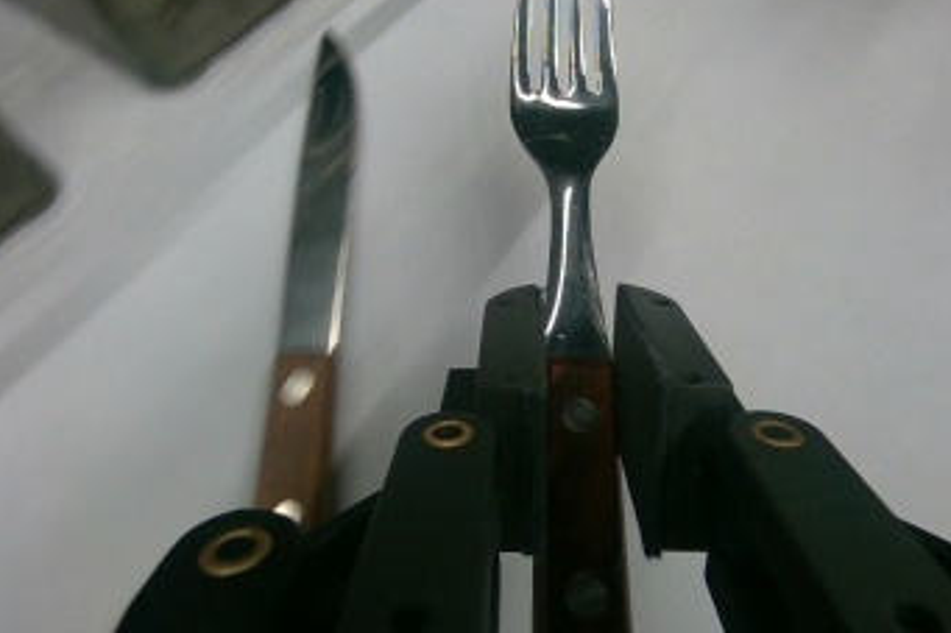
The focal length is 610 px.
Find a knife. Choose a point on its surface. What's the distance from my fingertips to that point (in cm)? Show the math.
Where the fingertips would meet: pixel (576, 332), depth: about 11.2 cm
Knife: pixel (313, 249), depth: about 15.2 cm
Forward = object depth - fingertip depth = 15.2 - 11.2 = 4.0 cm
Right of the fingertips: about -6.2 cm
Down from the fingertips: about -1.9 cm
Distance = sqrt(forward^2 + right^2 + down^2) = sqrt(4.0^2 + (-6.2)^2 + (-1.9)^2) = 7.6 cm
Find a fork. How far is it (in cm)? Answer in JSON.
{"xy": [567, 118], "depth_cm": 11.0}
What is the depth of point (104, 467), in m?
0.13
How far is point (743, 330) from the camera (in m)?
0.15
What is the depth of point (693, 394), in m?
0.07
